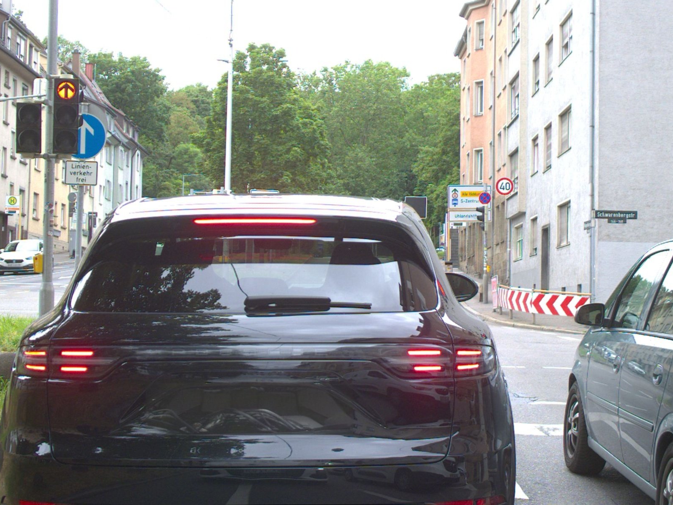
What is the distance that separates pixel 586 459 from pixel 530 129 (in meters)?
42.7

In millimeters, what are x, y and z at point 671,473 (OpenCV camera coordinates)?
(1619, 1062, 6981)

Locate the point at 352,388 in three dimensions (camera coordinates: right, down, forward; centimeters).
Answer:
(5, 46, 486)

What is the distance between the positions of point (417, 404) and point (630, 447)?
11.0ft

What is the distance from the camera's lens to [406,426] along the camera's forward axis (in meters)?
4.89

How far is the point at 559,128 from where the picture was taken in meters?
46.0

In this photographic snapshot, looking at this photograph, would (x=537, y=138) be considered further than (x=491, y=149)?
No

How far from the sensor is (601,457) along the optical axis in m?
9.01

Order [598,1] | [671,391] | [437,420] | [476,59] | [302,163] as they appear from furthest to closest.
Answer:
[476,59], [302,163], [598,1], [671,391], [437,420]

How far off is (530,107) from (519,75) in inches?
197

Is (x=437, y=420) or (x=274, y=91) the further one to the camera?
(x=274, y=91)

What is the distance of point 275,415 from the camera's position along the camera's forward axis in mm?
4872

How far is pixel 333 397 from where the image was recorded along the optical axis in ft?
15.9

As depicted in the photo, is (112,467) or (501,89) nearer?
(112,467)

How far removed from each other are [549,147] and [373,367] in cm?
4475

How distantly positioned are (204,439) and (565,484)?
15.0 feet

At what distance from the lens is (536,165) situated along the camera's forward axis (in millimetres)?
50185

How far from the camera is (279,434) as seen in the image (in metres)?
4.92

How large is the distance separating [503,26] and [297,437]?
5938 cm

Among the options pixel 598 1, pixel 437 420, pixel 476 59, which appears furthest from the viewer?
pixel 476 59

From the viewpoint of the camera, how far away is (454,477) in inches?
197

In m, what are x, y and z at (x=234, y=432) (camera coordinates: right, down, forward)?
(-0.34, 0.60, 4.85)

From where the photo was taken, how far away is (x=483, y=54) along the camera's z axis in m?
65.3
